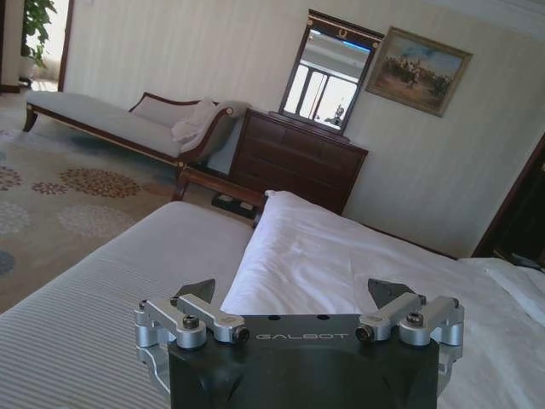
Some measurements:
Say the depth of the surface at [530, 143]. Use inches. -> 128.2 in
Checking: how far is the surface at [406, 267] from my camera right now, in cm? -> 130.7 cm
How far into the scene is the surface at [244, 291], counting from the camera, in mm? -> 869 mm
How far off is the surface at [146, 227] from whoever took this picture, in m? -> 1.301 m
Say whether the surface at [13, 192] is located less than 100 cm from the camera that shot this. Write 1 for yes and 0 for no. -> 0
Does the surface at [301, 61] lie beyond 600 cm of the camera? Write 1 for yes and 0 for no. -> 0
